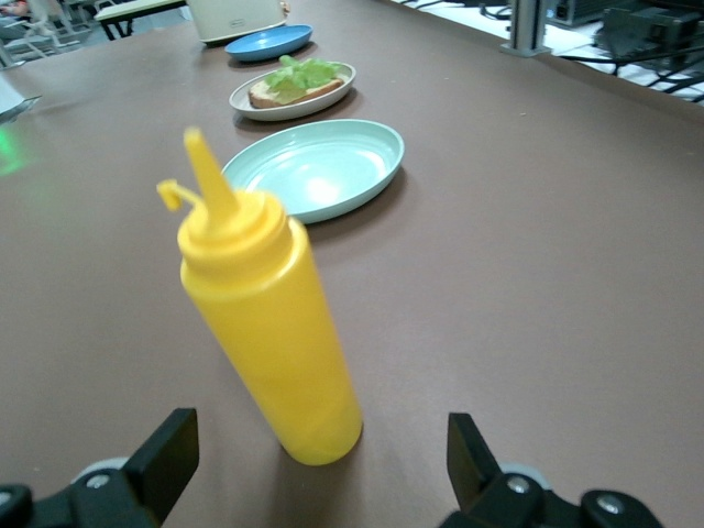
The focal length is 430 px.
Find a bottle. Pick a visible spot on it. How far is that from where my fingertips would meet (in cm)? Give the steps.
Where the fingertips would meet: pixel (326, 420), depth ≈ 16.4 cm
Bottle: pixel (250, 279), depth ≈ 13.8 cm
Forward = object depth − fingertip depth = 13.8 − 16.4 = -2.6 cm
Right of the fingertips ≈ -2.3 cm
Down from the fingertips ≈ -5.5 cm
Total distance = √(forward² + right² + down²) = √((-2.6)² + (-2.3)² + (-5.5)²) = 6.5 cm
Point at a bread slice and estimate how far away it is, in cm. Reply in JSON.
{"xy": [260, 94], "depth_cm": 65.5}
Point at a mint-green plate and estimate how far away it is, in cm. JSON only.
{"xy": [323, 167], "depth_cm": 47.1}
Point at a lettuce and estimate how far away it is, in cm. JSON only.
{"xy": [297, 77], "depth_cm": 62.0}
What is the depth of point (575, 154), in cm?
41.7
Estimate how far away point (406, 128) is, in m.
0.529
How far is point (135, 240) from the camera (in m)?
0.440
